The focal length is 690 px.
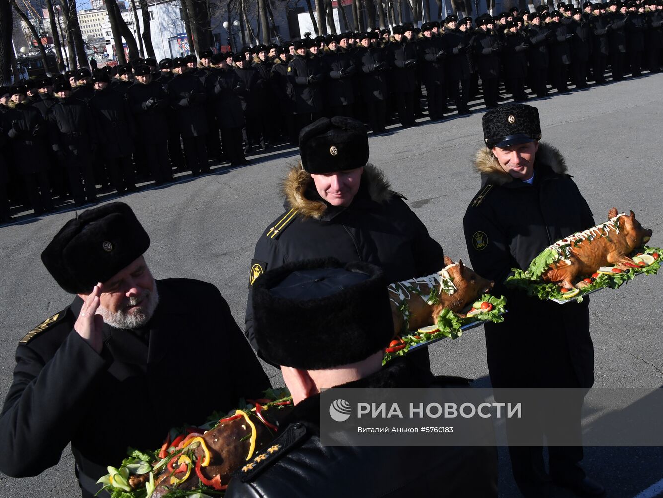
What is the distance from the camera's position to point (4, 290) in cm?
772

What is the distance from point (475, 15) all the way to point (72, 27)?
45.9 m

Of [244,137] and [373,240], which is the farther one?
[244,137]

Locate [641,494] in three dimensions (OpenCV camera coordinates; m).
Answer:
(1.64, 1.30, 3.65)

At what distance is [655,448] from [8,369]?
16.1 feet

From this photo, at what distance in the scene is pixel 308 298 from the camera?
68.7 inches

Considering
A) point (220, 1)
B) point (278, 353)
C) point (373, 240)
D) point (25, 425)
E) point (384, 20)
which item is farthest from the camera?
point (220, 1)

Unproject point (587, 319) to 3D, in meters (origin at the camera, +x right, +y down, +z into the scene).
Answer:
(1.35, 0.37, 3.64)

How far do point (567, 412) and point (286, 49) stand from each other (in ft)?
42.9

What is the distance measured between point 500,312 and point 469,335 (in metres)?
2.55

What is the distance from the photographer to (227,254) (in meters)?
7.97

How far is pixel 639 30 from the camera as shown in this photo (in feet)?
62.5

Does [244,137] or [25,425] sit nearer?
[25,425]

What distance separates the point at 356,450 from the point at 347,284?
1.38 feet

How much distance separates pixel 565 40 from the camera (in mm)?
17437

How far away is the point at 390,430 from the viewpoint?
1.72m

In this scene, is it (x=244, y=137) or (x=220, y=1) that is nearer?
(x=244, y=137)

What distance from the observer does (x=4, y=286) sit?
25.8 ft

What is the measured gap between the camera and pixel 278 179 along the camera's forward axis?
11.2 meters

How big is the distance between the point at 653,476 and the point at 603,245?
1.34 metres

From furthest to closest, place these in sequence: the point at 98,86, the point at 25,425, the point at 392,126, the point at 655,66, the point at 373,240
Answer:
the point at 655,66, the point at 392,126, the point at 98,86, the point at 373,240, the point at 25,425

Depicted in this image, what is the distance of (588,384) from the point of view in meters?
3.61

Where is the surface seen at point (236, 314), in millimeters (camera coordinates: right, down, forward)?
(-876, 604, 6334)
